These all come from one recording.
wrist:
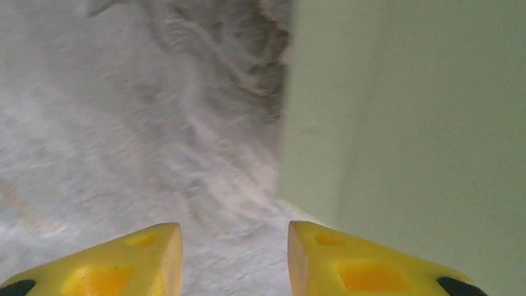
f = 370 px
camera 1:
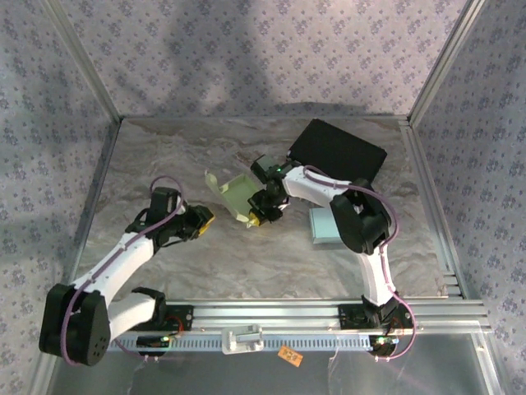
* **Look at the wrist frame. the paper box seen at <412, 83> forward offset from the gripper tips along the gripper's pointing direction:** 4.7 cm
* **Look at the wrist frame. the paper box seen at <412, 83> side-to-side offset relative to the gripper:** right by 6.0 cm
